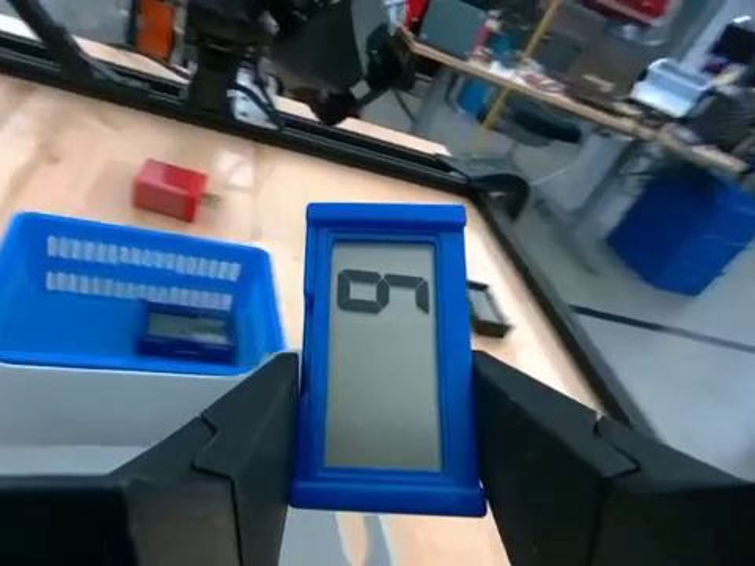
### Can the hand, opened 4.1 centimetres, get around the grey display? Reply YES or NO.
YES

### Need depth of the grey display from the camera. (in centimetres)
9.6 centimetres

